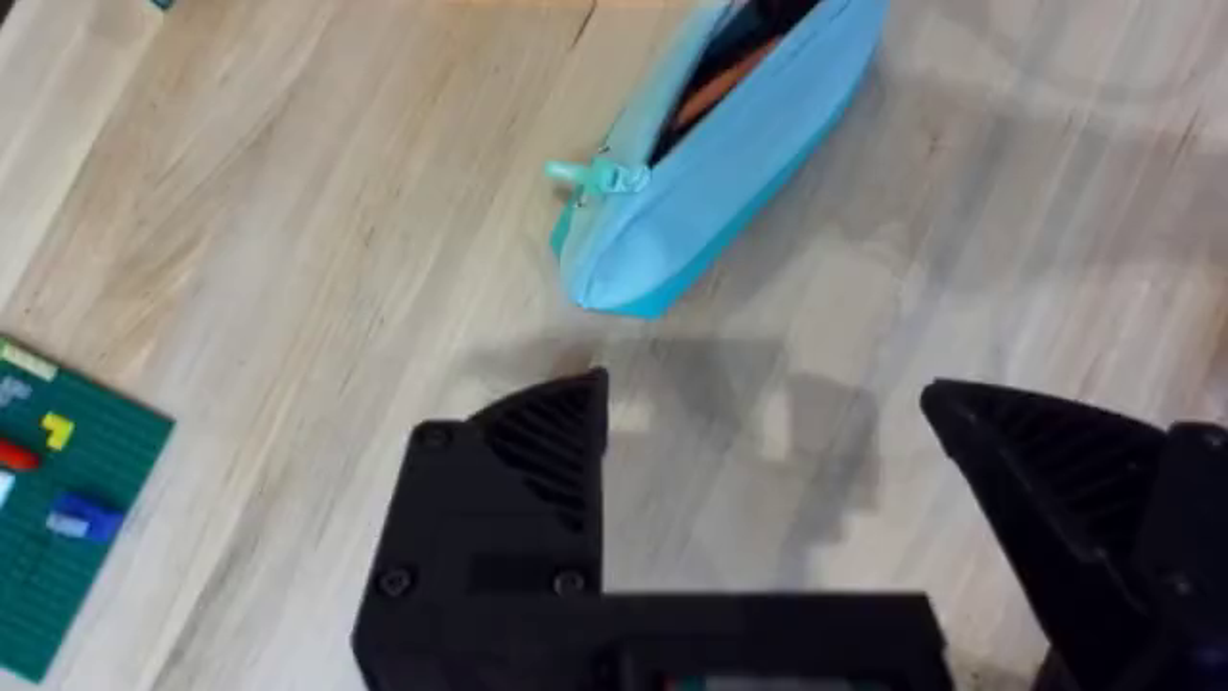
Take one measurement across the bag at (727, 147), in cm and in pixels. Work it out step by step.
Actual size ≈ 8.6 cm
Endpoints: (649, 74), (774, 192)
Size in pixels = √((774 − 649)² + (192 − 74)²) = 172 px
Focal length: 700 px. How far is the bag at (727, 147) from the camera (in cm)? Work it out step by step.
Depth = focal length × actual size / size in pixels = 700 × 8.6 / 172 = 35.0 cm
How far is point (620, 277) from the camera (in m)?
0.346
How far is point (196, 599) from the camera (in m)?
0.378
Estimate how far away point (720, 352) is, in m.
0.389
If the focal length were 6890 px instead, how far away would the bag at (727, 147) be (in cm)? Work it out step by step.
Depth = focal length × actual size / size in pixels = 6890 × 8.6 / 172 = 344.5 cm
